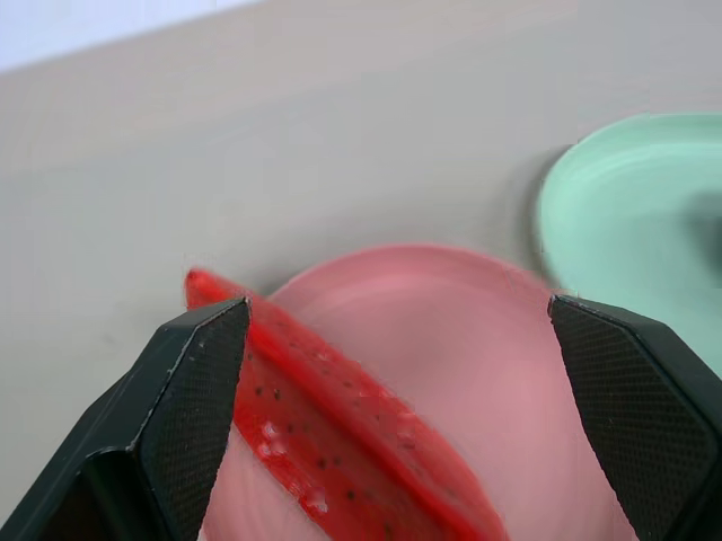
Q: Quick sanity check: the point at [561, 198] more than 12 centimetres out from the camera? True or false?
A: True.
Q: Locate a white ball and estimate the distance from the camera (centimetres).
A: Not found.
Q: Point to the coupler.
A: Not in this picture.
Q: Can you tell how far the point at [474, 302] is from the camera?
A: 24 centimetres.
